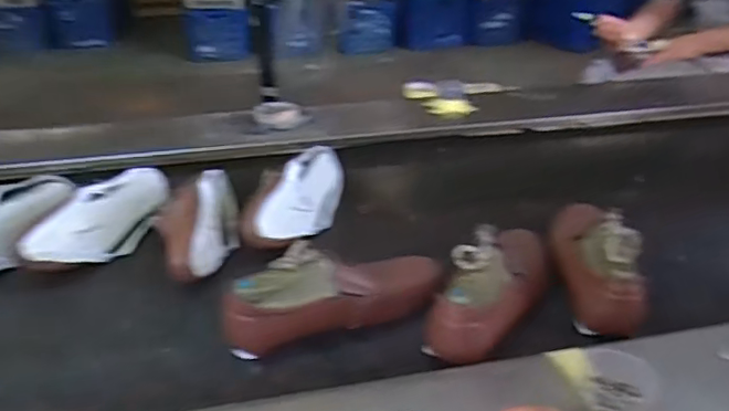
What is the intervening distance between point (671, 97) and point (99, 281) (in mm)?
1600

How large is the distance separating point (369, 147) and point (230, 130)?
305 millimetres

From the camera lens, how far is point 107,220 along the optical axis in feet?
2.949

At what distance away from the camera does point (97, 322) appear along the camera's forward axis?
76.9 cm

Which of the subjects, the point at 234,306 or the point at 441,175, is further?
the point at 441,175

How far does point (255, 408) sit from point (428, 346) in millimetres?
216

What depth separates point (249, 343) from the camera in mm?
704

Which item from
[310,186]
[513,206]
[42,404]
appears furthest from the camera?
[513,206]

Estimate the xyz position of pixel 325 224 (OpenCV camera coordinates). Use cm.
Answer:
(-6.3, 3.1, 100.9)

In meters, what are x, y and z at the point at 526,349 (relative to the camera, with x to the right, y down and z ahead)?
(0.195, 0.174, 0.761)

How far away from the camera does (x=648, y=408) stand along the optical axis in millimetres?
552

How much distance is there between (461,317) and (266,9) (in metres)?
1.049

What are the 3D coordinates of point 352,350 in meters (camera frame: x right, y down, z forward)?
(-0.013, 0.166, 0.721)

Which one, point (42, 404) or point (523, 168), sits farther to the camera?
point (523, 168)

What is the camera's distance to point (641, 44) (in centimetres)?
182.6

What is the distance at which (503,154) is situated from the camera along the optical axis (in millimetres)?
1243

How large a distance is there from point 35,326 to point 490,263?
551 mm

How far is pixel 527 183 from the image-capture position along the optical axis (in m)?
1.141

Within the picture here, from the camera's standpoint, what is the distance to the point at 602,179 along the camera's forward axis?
3.653 feet

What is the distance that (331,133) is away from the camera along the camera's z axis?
4.285 feet

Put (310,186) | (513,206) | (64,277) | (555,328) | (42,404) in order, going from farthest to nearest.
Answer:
(513,206), (310,186), (64,277), (555,328), (42,404)

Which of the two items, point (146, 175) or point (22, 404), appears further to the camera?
point (146, 175)

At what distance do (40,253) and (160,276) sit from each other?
155 mm
